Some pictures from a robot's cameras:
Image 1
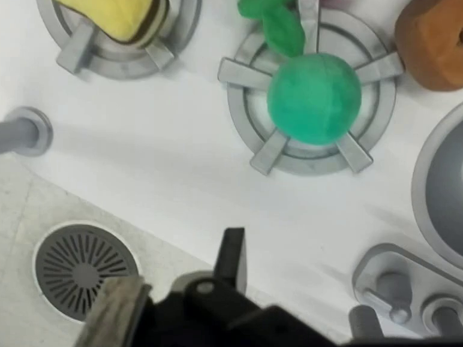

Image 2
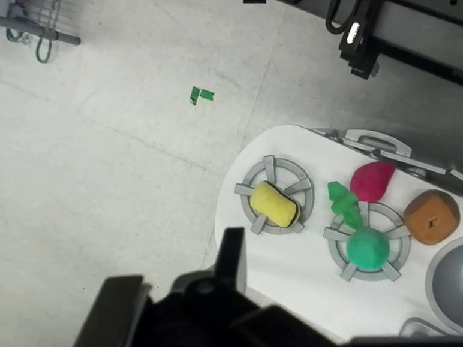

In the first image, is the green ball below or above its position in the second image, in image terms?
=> Above
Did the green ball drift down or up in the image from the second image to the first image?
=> Up
